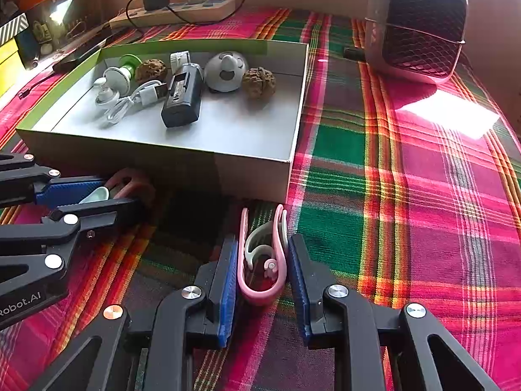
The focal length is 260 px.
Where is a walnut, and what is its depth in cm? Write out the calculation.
Location: (258, 82)
Edges: (242, 83), (275, 83)
Size in the image = 275 − 242 = 33 px
Physical size ≈ 2.6 cm
Distance from the camera = focal length × physical size ÷ size in the image = 260 × 2.6 ÷ 33 = 20.5 cm
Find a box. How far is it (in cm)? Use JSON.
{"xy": [240, 139], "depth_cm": 18.0}
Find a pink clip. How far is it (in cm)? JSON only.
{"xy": [275, 266], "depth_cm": 10.7}
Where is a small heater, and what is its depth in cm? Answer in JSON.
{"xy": [417, 10], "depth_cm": 17.9}
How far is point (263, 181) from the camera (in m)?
0.134
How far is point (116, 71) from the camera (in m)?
0.200
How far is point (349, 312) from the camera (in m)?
0.067
